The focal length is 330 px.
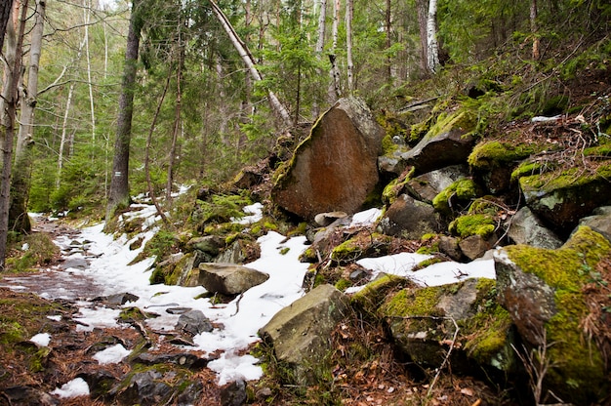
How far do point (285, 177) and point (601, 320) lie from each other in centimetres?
629

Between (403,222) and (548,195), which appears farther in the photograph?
(403,222)

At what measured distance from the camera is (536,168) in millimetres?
4086

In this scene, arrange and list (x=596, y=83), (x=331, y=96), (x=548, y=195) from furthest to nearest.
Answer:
1. (x=331, y=96)
2. (x=596, y=83)
3. (x=548, y=195)

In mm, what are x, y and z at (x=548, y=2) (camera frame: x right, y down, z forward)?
(5201, -4301, 7051)

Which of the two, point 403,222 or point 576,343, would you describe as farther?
point 403,222

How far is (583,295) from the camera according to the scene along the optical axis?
2.01 m

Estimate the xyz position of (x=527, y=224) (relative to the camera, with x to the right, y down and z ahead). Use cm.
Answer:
(262, 26, 387)

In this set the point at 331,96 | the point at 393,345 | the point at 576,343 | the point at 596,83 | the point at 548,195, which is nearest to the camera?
the point at 576,343

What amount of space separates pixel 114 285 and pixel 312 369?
5.69m

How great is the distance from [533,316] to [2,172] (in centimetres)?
849

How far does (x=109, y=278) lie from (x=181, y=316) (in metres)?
3.86

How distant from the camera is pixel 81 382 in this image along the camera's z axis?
308 centimetres

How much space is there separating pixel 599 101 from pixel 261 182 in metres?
7.85

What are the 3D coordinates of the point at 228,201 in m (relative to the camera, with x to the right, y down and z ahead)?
(-1.91, -0.04, 8.22)

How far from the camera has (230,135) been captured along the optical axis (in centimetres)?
1402

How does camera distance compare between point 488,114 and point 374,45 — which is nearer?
point 488,114

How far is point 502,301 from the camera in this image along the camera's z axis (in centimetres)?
225

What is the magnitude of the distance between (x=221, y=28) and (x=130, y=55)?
4.39 meters

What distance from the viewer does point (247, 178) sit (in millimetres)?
10125

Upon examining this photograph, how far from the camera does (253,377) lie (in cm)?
327

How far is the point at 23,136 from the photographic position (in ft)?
32.8

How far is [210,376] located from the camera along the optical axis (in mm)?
3328
